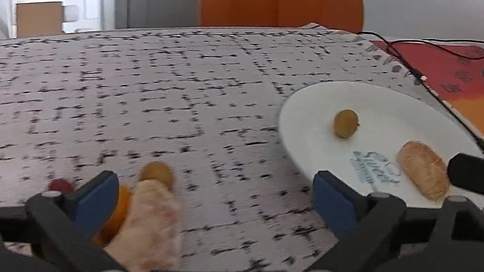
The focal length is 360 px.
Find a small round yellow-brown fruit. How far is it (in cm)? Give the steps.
Location: (158, 168)
Endpoints: (142, 169), (174, 178)
Size in pixels = sqrt((174 - 142)**2 + (178 - 169)**2) = 33 px
True size ~ 2.4 cm
Distance from the camera = focal length * true size / size in pixels = 360 * 2.4 / 33 = 26.2 cm
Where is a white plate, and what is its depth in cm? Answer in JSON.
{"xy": [392, 118], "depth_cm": 34.4}
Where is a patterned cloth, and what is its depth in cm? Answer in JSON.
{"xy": [12, 116], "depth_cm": 30.9}
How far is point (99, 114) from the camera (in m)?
0.33
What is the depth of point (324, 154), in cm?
30.1
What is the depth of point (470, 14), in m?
0.81
